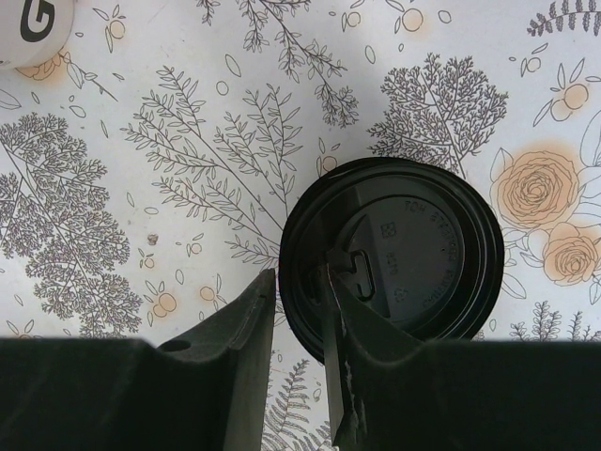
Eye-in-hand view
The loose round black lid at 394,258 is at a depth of 17.4 cm.
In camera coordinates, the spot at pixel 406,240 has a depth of 17.2 cm.
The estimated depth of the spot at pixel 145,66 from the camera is 17.4 cm.
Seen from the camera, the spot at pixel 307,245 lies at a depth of 16.9 cm.
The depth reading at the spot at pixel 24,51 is 15.7 cm.
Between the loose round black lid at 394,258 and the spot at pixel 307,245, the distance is 4.2 cm.
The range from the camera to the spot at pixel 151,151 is 18.5 cm.
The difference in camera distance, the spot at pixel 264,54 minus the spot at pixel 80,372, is 13.7 cm.
